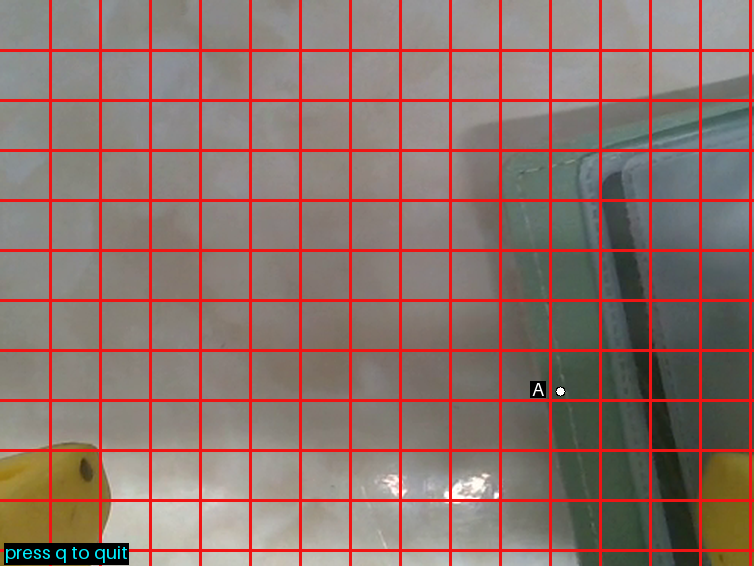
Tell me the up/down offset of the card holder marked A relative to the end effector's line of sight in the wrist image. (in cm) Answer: 0.8 cm up in the wrist view.
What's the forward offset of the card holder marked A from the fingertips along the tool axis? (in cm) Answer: Something like 1.2 cm.
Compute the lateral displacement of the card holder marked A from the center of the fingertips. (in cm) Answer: About 2.7 cm to the right, I think.
